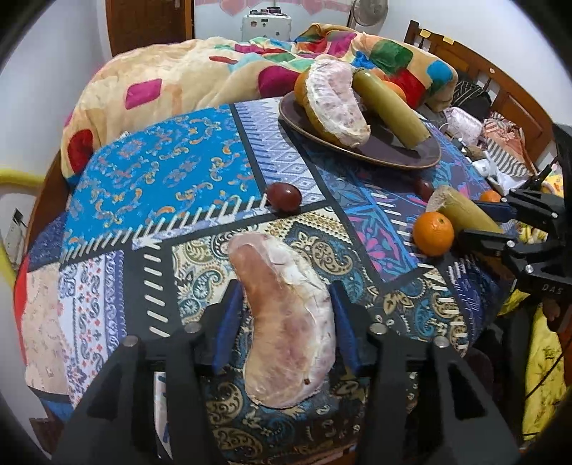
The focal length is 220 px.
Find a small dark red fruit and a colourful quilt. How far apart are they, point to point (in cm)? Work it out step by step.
Small dark red fruit: pixel (282, 196), depth ≈ 14.8 cm
Colourful quilt: pixel (146, 86), depth ≈ 34.5 cm
Difference across the image ≈ 44.4 cm
Depth difference = 34.5 − 14.8 = 19.7 cm
Distance = √(difference across the image² + depth difference²) = √(44.4² + 19.7²) = 48.6 cm
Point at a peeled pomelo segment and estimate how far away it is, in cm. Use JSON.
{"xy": [290, 357], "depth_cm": 8.8}
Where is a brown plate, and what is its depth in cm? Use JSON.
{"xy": [382, 149], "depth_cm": 20.3}
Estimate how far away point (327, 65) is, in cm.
17.7
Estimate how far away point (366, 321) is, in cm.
8.4
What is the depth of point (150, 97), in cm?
34.2
